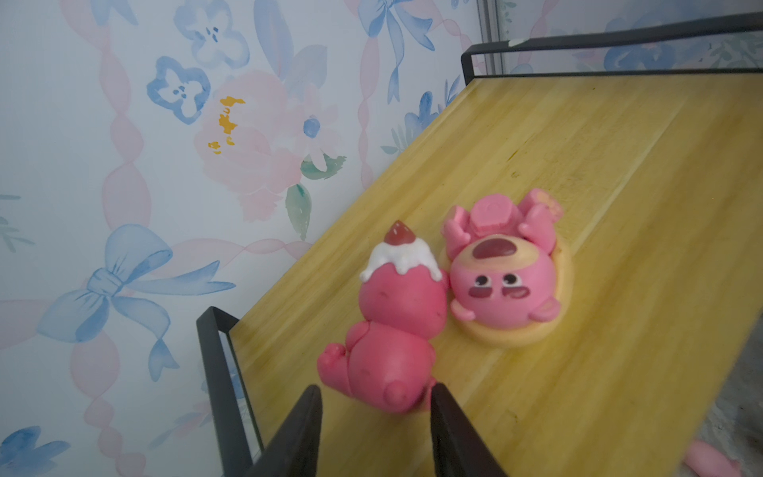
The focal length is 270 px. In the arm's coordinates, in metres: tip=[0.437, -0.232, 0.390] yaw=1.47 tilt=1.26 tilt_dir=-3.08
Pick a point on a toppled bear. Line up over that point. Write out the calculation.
Toppled bear: at (392, 326)
Going straight down, the gripper lands at: (373, 398)
Error right in the image ≈ 0.012 m
Error up in the image ≈ 0.019 m
Image right, in the arm's axes = (cos(yaw), sin(yaw)) = (cos(1.47), sin(1.47)) = (0.101, 0.995)
Image up, in the arm's axes = (-sin(yaw), cos(yaw)) = (-0.995, 0.101)
Move = error right · image right + error up · image up = 0.012 · (0.101, 0.995) + 0.019 · (-0.995, 0.101) = (-0.018, 0.014) m
Goal = tip + move = (0.437, -0.232) + (-0.018, 0.014) = (0.419, -0.218) m
Distance to move = √((-0.018)² + 0.014²) = 0.023 m
Lined up before the move (within 0.02 m)? 0.023 ≥ 0.02, so no
